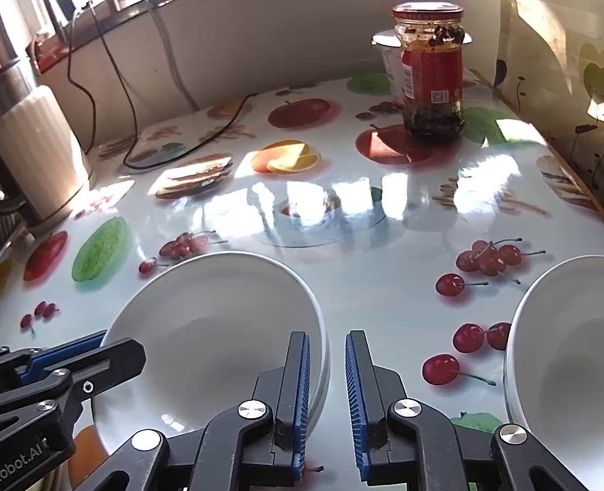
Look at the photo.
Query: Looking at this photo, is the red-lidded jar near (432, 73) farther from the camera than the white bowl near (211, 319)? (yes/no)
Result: Yes.
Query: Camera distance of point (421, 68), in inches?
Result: 10.3 in.
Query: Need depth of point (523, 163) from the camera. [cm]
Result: 26.2 cm.
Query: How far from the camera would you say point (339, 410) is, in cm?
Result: 16.6 cm.
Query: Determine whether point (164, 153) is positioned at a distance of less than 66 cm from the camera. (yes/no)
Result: Yes.
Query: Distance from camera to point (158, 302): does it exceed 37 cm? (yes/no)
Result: No.
